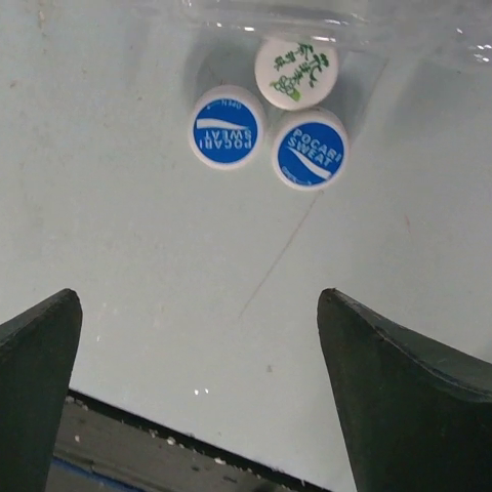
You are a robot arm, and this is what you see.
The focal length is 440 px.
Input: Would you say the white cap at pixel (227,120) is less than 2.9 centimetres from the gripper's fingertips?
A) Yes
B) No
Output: B
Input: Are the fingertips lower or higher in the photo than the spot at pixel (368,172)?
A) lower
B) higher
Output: A
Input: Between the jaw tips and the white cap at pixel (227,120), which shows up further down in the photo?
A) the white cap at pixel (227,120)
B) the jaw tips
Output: B
